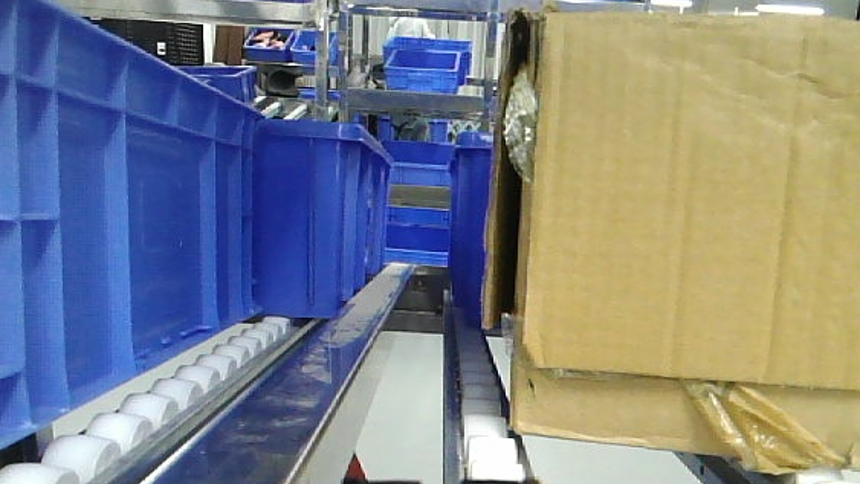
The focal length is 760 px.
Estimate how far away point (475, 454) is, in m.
0.374
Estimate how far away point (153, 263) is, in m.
0.423
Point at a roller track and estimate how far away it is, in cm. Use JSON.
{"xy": [182, 391], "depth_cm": 42.4}
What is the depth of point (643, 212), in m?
0.335
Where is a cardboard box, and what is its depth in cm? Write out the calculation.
Pixel: (715, 217)
Edge pixels: (705, 453), (714, 18)
Size in the image = √((714 - 705)² + (453 - 18)²) = 435 px
Physical size ≈ 19.2 cm
Depth = focal length · physical size / size in the image = 760 · 19.2 / 435 = 33.5 cm
